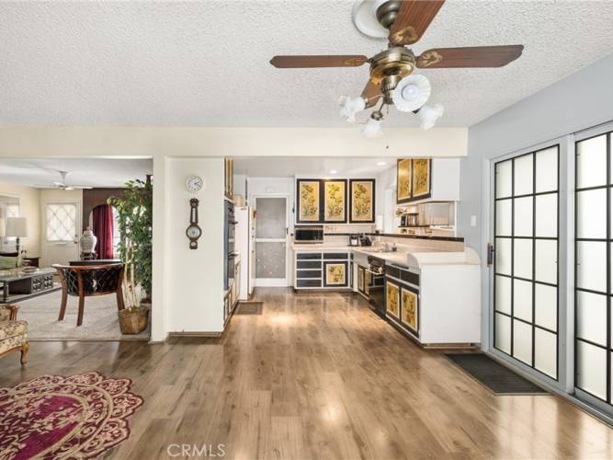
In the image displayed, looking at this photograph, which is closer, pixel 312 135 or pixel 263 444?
pixel 263 444

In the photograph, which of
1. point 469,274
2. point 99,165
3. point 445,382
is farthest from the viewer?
point 99,165

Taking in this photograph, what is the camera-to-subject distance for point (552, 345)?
276 centimetres

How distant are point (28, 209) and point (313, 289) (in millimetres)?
7772

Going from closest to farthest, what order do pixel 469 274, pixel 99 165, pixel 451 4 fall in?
pixel 451 4, pixel 469 274, pixel 99 165

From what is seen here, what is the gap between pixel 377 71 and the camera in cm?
158

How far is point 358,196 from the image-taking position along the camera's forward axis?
6.80 m

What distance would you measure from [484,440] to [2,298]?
7042 millimetres

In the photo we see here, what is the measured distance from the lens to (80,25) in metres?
1.70

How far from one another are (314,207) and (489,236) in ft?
12.3

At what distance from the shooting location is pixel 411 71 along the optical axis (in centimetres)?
160

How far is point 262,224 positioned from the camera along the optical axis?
6.88m

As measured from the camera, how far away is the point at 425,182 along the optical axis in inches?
160

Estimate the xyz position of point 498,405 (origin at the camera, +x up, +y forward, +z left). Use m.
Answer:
(-1.30, 2.44, -1.42)

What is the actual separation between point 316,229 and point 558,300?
4.52m

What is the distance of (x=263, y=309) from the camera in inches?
197

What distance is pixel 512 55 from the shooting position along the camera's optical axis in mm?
1518

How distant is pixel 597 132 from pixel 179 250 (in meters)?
3.98

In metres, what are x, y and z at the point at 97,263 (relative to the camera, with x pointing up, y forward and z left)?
(-0.49, 4.43, 3.09)

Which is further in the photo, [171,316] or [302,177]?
[302,177]

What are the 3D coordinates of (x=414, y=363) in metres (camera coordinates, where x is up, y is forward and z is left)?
(-1.30, 3.12, -1.03)

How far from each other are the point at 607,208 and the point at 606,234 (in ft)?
0.60

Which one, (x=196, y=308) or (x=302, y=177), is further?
(x=302, y=177)
